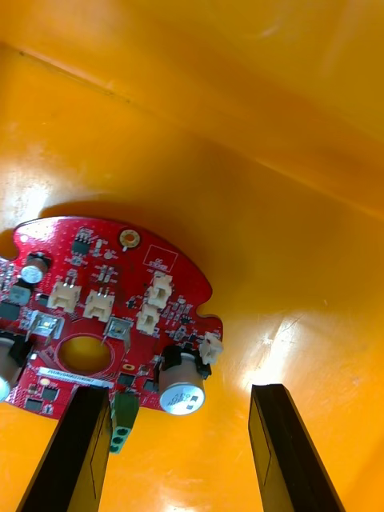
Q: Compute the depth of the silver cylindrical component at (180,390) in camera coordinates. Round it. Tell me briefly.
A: 10 cm or so.
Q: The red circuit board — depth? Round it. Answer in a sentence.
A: That's 10 cm.
